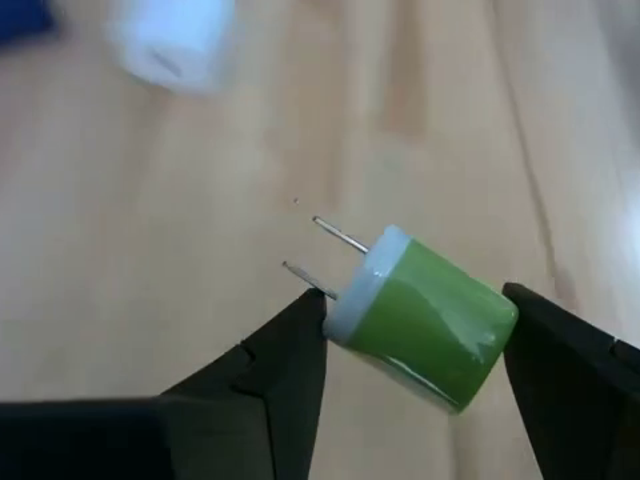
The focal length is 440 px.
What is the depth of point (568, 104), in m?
0.262
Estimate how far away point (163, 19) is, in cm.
18.9
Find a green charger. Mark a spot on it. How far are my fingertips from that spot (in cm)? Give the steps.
Where the fingertips would meet: at (424, 310), depth ≈ 10.9 cm
Green charger: at (418, 318), depth ≈ 8.7 cm
Forward = object depth - fingertip depth = 8.7 - 10.9 = -2.2 cm
Right of the fingertips ≈ -0.3 cm
Down from the fingertips ≈ -0.2 cm
Distance = √(forward² + right² + down²) = √((-2.2)² + (-0.3)² + (-0.2)²) = 2.2 cm
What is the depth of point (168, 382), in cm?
14.5
